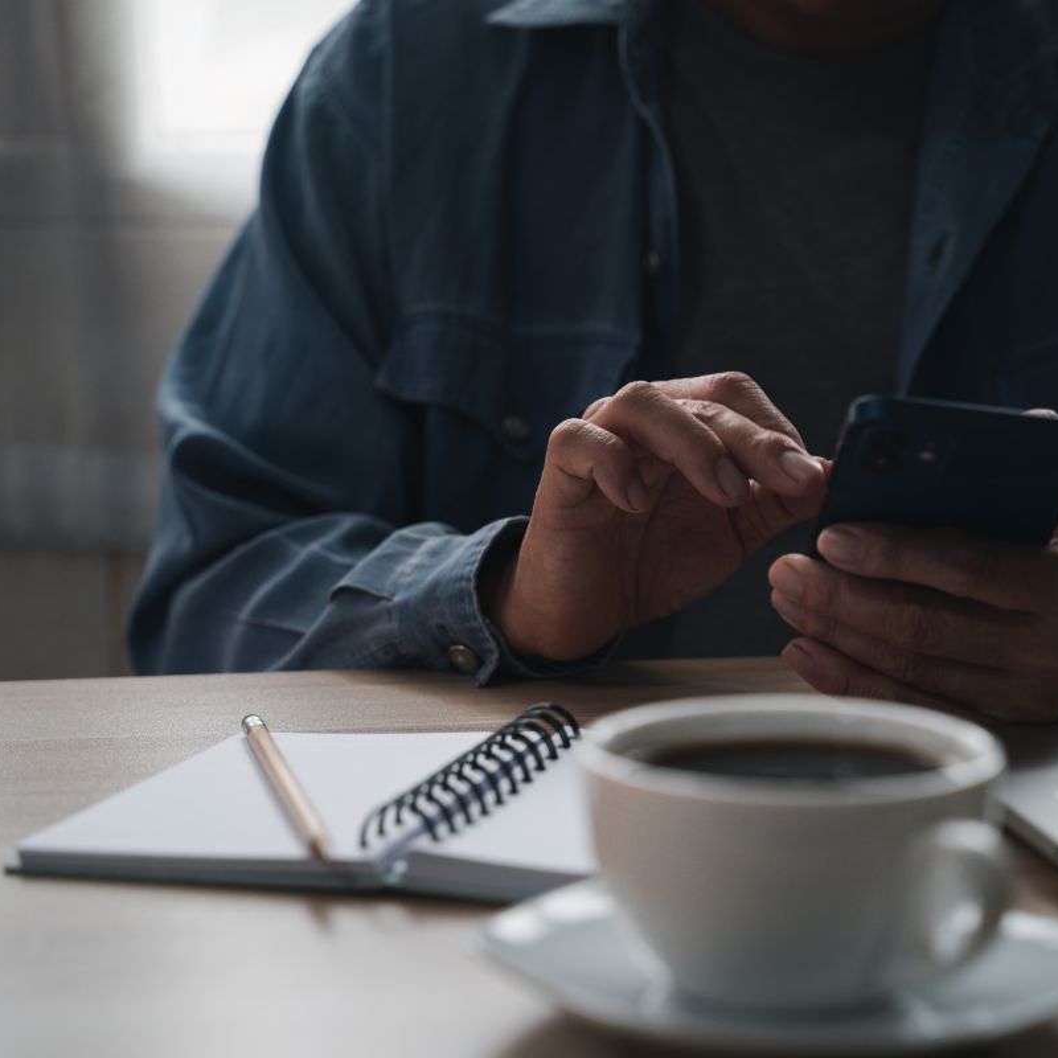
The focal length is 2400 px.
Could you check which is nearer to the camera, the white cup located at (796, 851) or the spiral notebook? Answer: The white cup
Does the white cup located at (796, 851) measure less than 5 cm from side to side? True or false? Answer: False
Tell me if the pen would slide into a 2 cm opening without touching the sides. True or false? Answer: True
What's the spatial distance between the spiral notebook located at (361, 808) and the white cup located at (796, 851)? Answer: 23.8 cm
